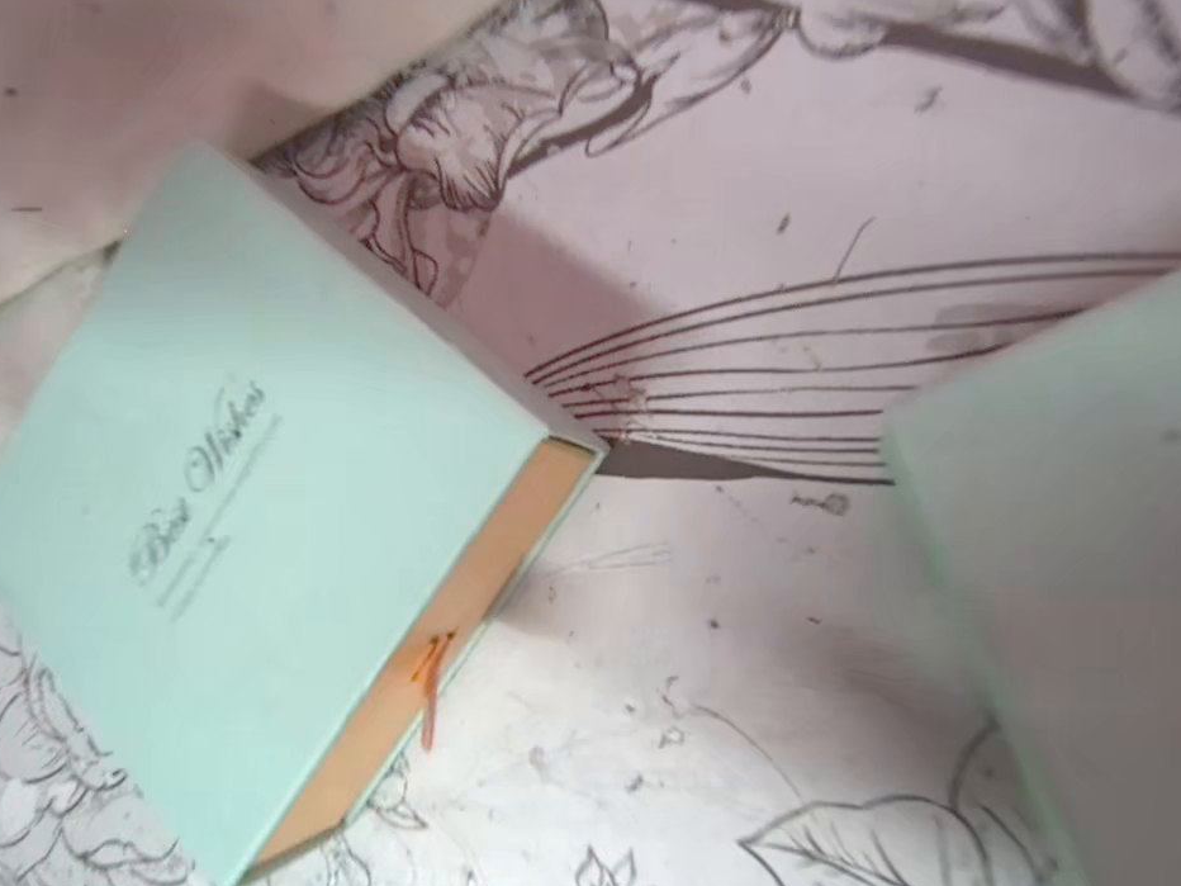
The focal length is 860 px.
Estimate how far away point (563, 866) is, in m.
0.162
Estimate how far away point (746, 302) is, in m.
0.159
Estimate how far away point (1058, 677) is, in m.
0.107
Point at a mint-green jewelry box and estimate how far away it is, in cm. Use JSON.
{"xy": [280, 486], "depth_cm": 14.6}
